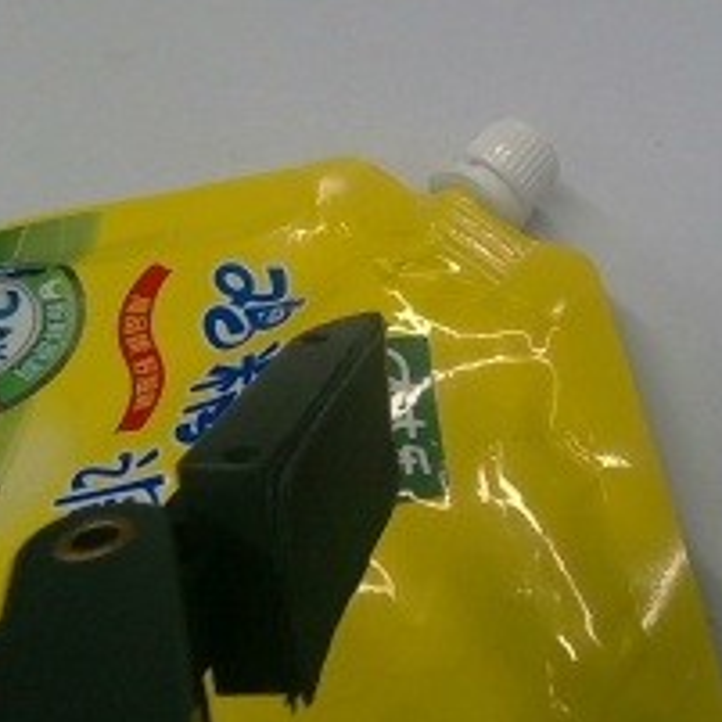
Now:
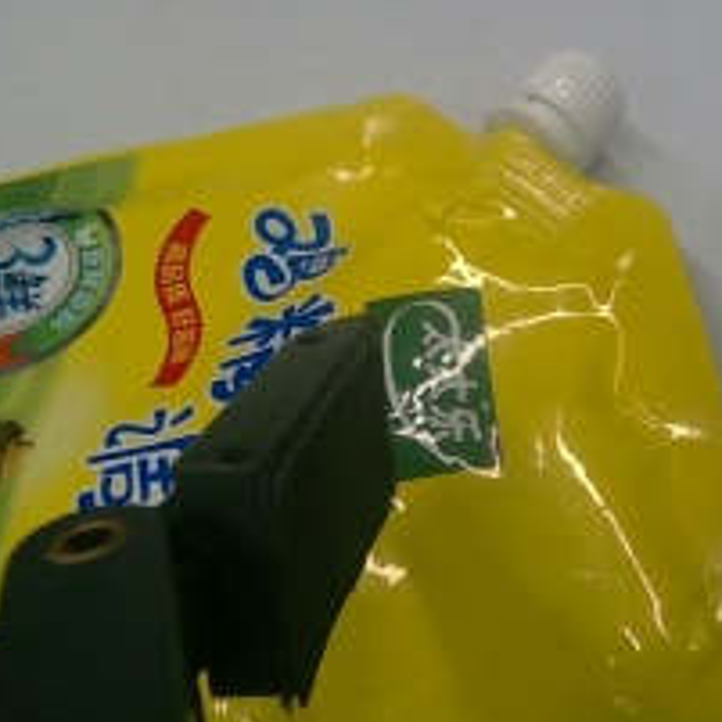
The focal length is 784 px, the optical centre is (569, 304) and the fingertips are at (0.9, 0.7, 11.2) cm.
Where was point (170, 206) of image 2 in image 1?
[132, 261]
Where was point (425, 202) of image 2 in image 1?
[376, 257]
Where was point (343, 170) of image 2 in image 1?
[297, 227]
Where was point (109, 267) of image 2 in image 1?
[73, 319]
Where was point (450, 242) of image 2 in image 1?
[400, 294]
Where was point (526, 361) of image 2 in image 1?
[469, 401]
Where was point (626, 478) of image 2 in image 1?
[560, 504]
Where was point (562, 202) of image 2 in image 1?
[501, 257]
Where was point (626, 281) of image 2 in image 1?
[560, 328]
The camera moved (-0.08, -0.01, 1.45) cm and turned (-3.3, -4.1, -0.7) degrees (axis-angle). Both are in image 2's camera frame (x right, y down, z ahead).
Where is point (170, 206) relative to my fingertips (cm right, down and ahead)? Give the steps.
Match in image 1: (132, 261)
Lens distortion: small
Without the rotation = (132, 261) rotated by (3.3, 4.1, 0.7) degrees = (202, 213)
Parallax in x = 202 − 170 = 32 px
Pixels from centre = 202 − 569 = -367 px
Depth = (focal length × move right − pixels from centre × move ahead) ÷ parallax = (784 × (-0.08) − (-367) × 1.45) ÷ 32 = (-62.72 − (-532.15)) ÷ 32 = 469.43 ÷ 32 = 14.7 cm
Right of the camera = (x − centre x) × depth ÷ focal length = (170 − 569) × 14.7 ÷ 784 = -7.5 cm
Down from the camera = (y − centre y) × depth ÷ focal length = (206 − 304) × 14.7 ÷ 784 = -1.8 cm
Offset = (right, down, depth) − fingertips = (-7.5, -1.8, 14.7) − (0.9, 0.7, 11.2) = (-8.4, -2.5, 3.5) cm
Between the fingers? no
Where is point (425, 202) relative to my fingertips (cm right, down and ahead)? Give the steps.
Match in image 1: (376, 257)
Lens distortion: small, but the point shifts too little to triangulate reliably
Estimated depth ≈ 14.5 cm
Right of the camera = (x − centre x) × depth ÷ focal length = (425 − 569) × 14.5 ÷ 784 = -2.7 cm
Down from the camera = (y − centre y) × depth ÷ focal length = (202 − 304) × 14.5 ÷ 784 = -1.9 cm
Offset = (right, down, depth) − fingertips = (-2.7, -1.9, 14.5) − (0.9, 0.7, 11.2) = (-3.6, -2.6, 3.3) cm
Between the fingers? no
